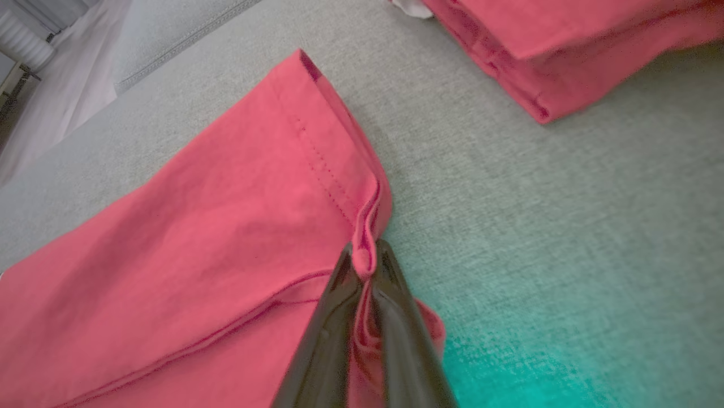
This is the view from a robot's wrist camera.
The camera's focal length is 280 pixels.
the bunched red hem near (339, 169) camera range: 10.1 centimetres.
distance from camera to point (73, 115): 136.5 centimetres.
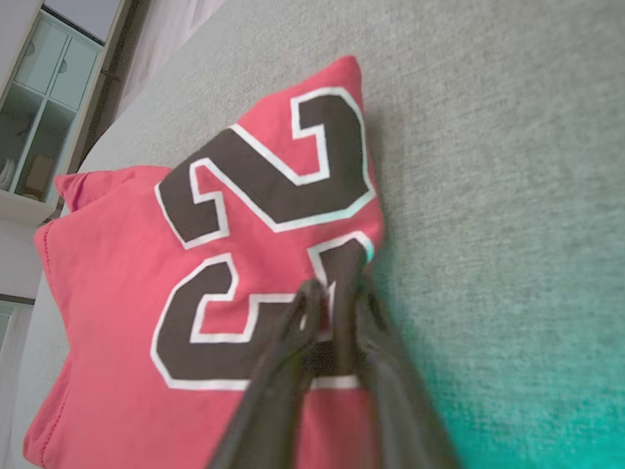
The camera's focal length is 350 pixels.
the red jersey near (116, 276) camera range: 15.7 centimetres.
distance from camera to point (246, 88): 19.0 centimetres.
